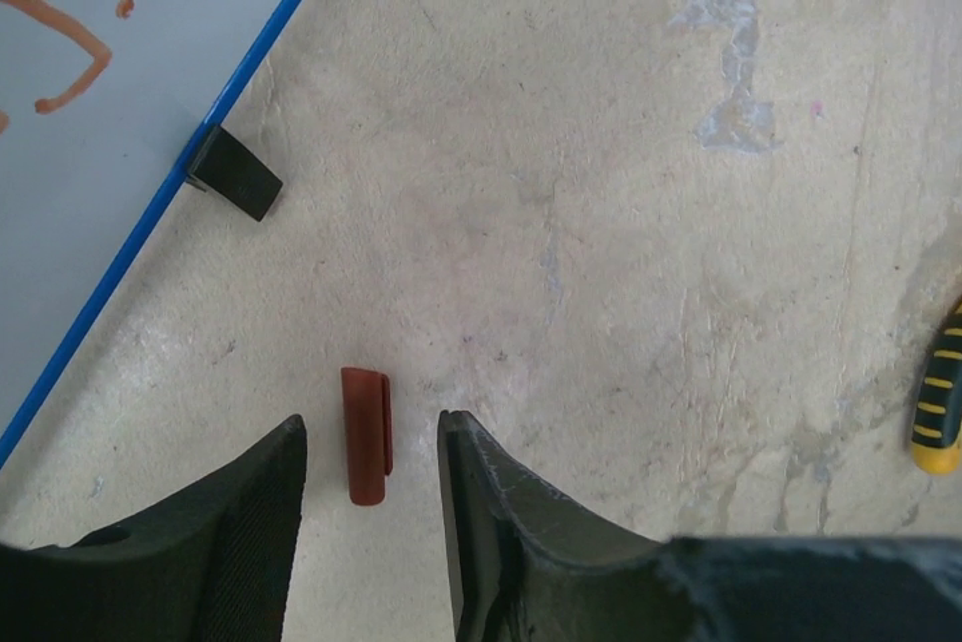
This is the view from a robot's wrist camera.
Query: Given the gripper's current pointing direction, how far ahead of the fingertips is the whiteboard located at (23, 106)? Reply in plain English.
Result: Moving straight along its axis, the tool tip reaches the level of the whiteboard located at (23, 106) after 0.7 cm.
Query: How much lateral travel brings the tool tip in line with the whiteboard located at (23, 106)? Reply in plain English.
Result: To line the gripper up with the whiteboard located at (23, 106), it needs to move 5.5 cm left.
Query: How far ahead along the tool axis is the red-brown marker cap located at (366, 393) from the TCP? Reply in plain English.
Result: Along where the gripper points, the separation between its tips and the red-brown marker cap located at (366, 393) is 1.9 cm.
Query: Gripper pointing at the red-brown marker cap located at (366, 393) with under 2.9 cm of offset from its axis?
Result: yes
